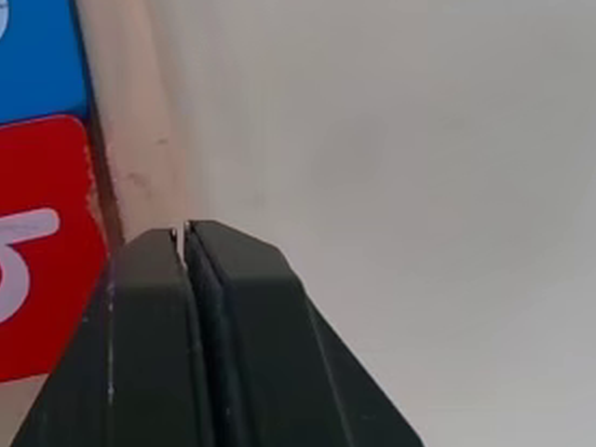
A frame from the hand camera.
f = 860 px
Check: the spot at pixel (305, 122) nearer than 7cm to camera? No
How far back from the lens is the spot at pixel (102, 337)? ~7cm
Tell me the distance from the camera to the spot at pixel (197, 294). ~9cm
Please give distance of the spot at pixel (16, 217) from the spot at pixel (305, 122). ~5cm
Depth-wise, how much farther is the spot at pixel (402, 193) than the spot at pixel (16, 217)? ~3cm
